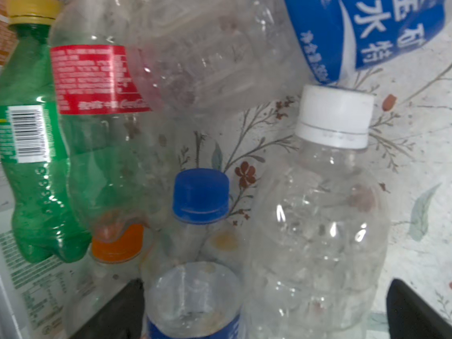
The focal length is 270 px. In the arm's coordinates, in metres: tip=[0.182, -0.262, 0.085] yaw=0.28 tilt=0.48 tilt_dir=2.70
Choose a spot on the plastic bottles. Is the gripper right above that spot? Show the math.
Plastic bottles: pixel (316, 234)
Spot straight below the gripper: (274, 275)
Gap right in the image: about 0.015 m
Gap up in the image: about 0.016 m
Image right, in the arm's axes = (cos(yaw), sin(yaw)) = (cos(0.28), sin(0.28)) = (0.961, 0.276)
Image up, in the arm's axes = (-sin(yaw), cos(yaw)) = (-0.276, 0.961)
Move = gap right * image right + gap up * image up = 0.015 * (0.961, 0.276) + 0.016 * (-0.276, 0.961) = (0.010, 0.020) m
Goal = tip + move = (0.182, -0.262) + (0.010, 0.020) = (0.192, -0.242) m
Distance to move = sqrt(0.010^2 + 0.020^2) = 0.022 m
Lined up (within 0.02 m)? 0.022 >= 0.02, so no
